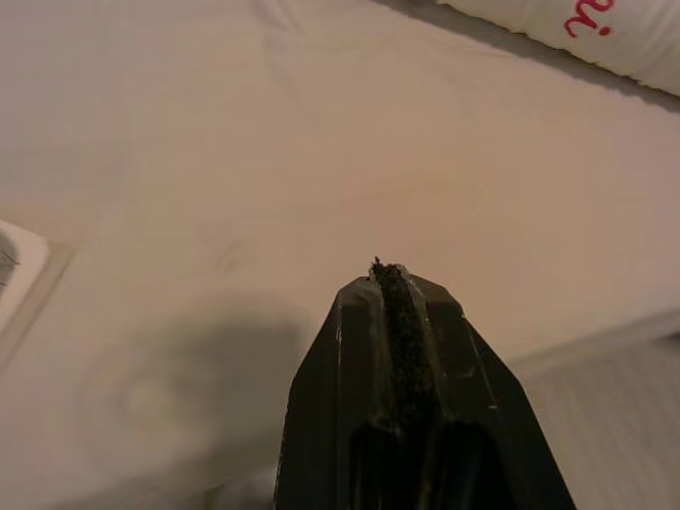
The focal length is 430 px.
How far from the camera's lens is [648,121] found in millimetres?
268

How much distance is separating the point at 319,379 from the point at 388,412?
1.3cm

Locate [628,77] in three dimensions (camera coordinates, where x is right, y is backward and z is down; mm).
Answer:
(180, -270, -108)

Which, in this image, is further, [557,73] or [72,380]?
[557,73]

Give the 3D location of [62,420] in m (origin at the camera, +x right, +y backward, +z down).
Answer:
(-0.124, -0.187, 0.076)

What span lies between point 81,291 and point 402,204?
0.165 meters

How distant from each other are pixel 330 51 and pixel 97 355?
207 millimetres

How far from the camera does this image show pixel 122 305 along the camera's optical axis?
0.201 metres

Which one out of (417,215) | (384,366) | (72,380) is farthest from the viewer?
(417,215)

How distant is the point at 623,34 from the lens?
243 mm

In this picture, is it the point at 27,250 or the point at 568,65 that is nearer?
the point at 27,250

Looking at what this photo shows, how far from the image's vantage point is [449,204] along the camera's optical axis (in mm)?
238

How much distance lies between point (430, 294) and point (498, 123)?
20.9 cm

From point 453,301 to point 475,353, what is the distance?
0.042 feet

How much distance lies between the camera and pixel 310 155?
236mm

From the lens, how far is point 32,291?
7.77 inches

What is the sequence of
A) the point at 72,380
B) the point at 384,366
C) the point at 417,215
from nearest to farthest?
the point at 384,366, the point at 72,380, the point at 417,215

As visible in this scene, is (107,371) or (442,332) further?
(107,371)

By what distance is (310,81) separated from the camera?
0.249 meters

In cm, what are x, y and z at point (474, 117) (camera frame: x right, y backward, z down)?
(7.9, -25.6, -7.8)

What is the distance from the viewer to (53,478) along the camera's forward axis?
18.2cm

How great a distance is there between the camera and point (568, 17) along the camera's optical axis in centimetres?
24.2

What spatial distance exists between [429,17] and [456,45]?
0.025m
